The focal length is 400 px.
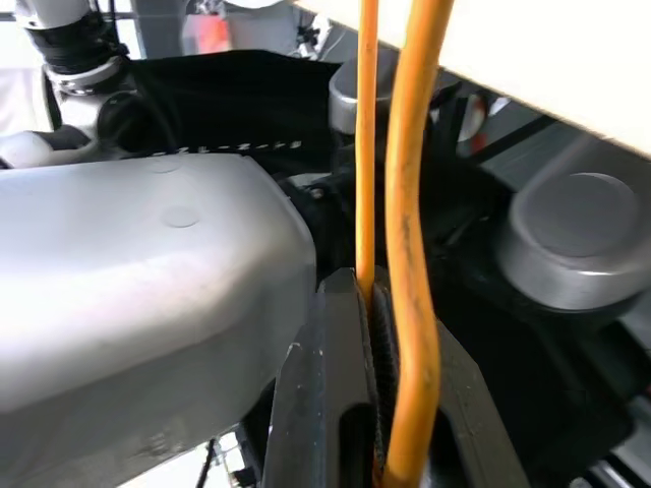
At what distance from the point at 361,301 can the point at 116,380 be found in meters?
0.136

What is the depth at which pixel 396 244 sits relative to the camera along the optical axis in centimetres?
5.9

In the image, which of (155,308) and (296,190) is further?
(296,190)

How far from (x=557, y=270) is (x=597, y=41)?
0.161 metres

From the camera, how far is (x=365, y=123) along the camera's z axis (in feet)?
0.284

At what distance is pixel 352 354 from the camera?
0.064 m

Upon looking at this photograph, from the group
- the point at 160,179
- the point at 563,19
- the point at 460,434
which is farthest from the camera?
the point at 160,179

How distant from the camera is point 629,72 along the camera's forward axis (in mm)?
100

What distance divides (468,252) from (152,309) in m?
0.210

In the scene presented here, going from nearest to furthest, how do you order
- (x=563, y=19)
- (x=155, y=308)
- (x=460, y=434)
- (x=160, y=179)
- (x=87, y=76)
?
(x=460, y=434) → (x=563, y=19) → (x=155, y=308) → (x=160, y=179) → (x=87, y=76)

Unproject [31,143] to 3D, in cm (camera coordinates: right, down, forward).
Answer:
(-22.6, -7.7, 30.8)

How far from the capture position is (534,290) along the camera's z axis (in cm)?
25.1

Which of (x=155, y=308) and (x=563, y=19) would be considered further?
(x=155, y=308)

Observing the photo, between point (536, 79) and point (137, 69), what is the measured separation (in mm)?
356

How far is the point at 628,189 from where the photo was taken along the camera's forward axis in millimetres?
221

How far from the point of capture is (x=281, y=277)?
0.687 ft

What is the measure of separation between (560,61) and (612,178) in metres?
0.152

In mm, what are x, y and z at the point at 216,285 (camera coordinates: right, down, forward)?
(-49, 19, 186)

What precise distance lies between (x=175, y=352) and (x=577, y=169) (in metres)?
0.245

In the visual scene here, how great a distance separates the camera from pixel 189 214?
21.5 centimetres

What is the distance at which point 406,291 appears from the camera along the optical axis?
5.8 centimetres

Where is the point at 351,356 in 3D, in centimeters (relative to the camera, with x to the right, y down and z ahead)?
(0.5, 1.8, 6.4)

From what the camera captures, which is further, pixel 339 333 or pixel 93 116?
pixel 93 116
